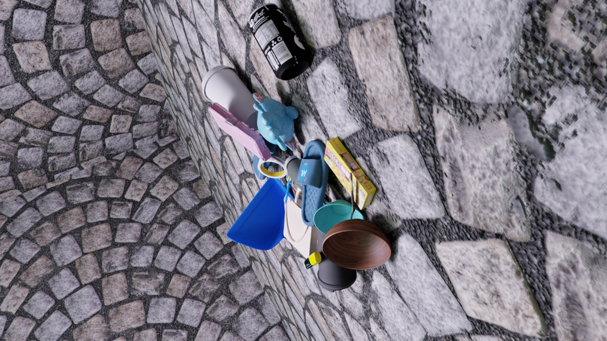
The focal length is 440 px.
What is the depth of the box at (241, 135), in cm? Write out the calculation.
Edges: (209, 107), (283, 164)
Actual size parallel to the image plane: about 27.2 cm
Size in pixels = sqrt((283 - 209)^2 + (164 - 107)^2) = 93 px
Distance = focal length * actual size / size in pixels = 440 * 27.2 / 93 = 128.7 cm
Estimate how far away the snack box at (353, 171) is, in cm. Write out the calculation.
Edges: (327, 141), (371, 203)
Actual size parallel to the image plane: about 16.3 cm
Size in pixels = sqrt((371 - 327)^2 + (203 - 141)^2) = 76 px
Distance = focal length * actual size / size in pixels = 440 * 16.3 / 76 = 94.4 cm
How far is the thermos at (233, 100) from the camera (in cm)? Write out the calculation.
Edges: (203, 78), (257, 112)
Actual size parallel to the image plane: about 19.8 cm
Size in pixels = sqrt((257 - 203)^2 + (112 - 78)^2) = 64 px
Distance = focal length * actual size / size in pixels = 440 * 19.8 / 64 = 136.1 cm
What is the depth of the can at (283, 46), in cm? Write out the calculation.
Edges: (260, 7), (299, 75)
Actual size parallel to the image plane: about 16.5 cm
Size in pixels = sqrt((299 - 260)^2 + (75 - 7)^2) = 78 px
Distance = focal length * actual size / size in pixels = 440 * 16.5 / 78 = 93.1 cm
